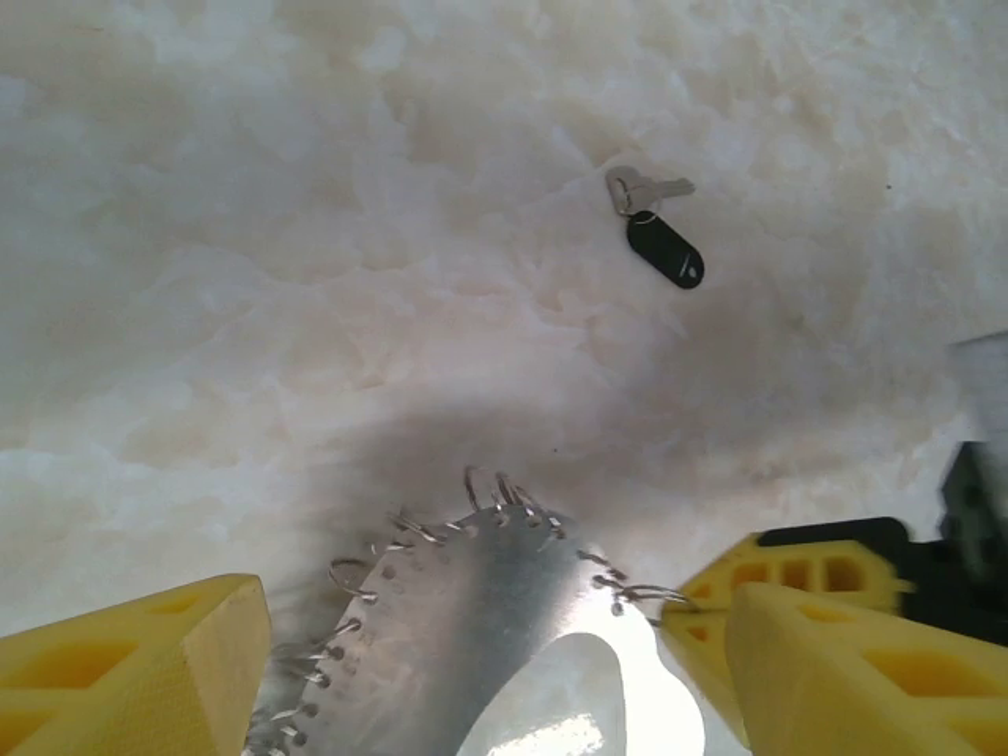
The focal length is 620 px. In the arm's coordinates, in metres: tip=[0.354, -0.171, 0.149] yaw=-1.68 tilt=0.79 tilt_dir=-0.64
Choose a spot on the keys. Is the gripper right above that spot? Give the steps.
Keys: at (660, 237)
Spot straight below the gripper: (317, 553)
Error right in the picture ≈ 0.148 m
Error up in the picture ≈ 0.143 m
Picture right, in the arm's axes = (cos(yaw), sin(yaw)) = (cos(-1.68), sin(-1.68)) = (-0.109, -0.994)
Picture up, in the arm's axes = (-sin(yaw), cos(yaw)) = (0.994, -0.109)
Move = error right × picture right + error up × picture up = 0.148 × (-0.109, -0.994) + 0.143 × (0.994, -0.109) = (0.126, -0.163) m
Goal = tip + move = (0.354, -0.171) + (0.126, -0.163) = (0.480, -0.334) m
Distance to move = √(0.126² + (-0.163)²) = 0.206 m
Lined up (within 0.02 m)? 0.206 ≥ 0.02, so no
